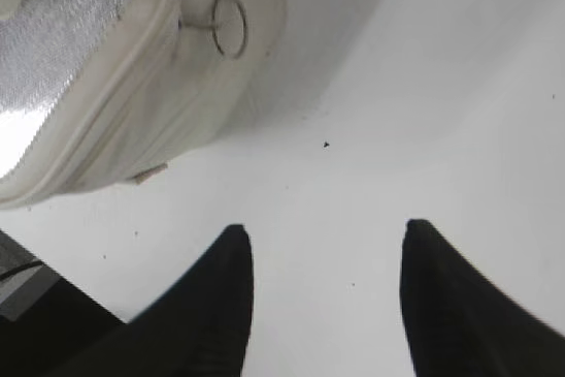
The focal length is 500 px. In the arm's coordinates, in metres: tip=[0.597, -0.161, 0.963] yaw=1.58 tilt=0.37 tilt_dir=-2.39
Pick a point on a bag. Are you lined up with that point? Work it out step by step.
Bag: pixel (138, 32)
Going straight down, the gripper lands at: (398, 154)
Gap right in the picture ≈ -0.085 m
Gap up in the picture ≈ 0.060 m
Picture right, in the arm's axes = (cos(yaw), sin(yaw)) = (cos(1.58), sin(1.58)) = (-0.009, 1.000)
Picture up, in the arm's axes = (-sin(yaw), cos(yaw)) = (-1.000, -0.009)
Move = gap right * picture right + gap up * picture up = -0.085 * (-0.009, 1.000) + 0.060 * (-1.000, -0.009) = (-0.059, -0.086) m
Target = tip + move = (0.597, -0.161) + (-0.059, -0.086) = (0.538, -0.247) m
Distance to move = sqrt((-0.059)^2 + (-0.086)^2) = 0.104 m
Lined up (within 0.02 m)? 0.104 >= 0.02, so no
